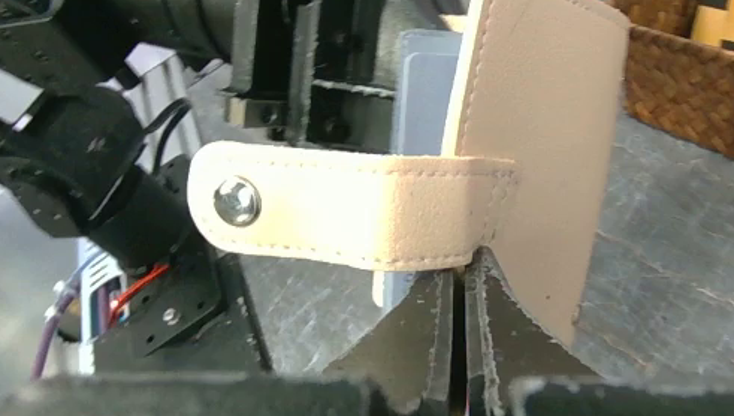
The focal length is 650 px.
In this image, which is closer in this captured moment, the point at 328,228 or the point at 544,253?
the point at 328,228

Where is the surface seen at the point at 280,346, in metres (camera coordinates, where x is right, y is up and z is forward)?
(-0.051, -0.085, 0.415)

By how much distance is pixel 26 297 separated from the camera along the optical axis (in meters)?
0.59

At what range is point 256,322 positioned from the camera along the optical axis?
0.44 m

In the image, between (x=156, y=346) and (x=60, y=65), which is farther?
(x=156, y=346)

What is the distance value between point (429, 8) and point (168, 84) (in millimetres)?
570

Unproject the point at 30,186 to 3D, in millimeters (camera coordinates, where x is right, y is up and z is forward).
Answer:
(-199, 14, 422)

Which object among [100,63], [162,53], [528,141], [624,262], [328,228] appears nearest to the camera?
[328,228]

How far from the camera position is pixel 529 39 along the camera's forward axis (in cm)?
13.2

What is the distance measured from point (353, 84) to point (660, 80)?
8.05 inches

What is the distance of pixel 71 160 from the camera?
1.391 ft

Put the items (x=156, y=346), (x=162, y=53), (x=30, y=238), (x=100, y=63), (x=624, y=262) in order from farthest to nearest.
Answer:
(x=162, y=53) > (x=30, y=238) > (x=156, y=346) > (x=624, y=262) > (x=100, y=63)

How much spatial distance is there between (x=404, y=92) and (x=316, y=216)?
2.97 inches

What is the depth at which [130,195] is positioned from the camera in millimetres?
473

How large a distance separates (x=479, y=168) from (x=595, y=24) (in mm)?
52

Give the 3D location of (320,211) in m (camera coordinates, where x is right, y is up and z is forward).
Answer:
(-0.008, -0.001, 0.116)

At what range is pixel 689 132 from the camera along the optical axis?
34.5 centimetres

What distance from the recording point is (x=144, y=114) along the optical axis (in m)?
0.70

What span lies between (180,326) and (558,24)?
14.90 inches

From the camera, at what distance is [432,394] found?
7.2cm

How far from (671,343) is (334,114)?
7.70 inches

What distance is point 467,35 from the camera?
0.409ft
